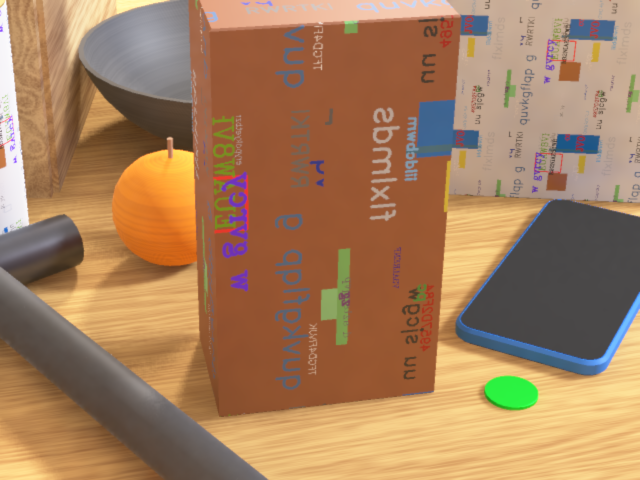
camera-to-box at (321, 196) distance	20in
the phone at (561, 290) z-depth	25in
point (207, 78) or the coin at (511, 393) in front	Point (207, 78)
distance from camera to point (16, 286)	23in
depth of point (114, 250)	26in
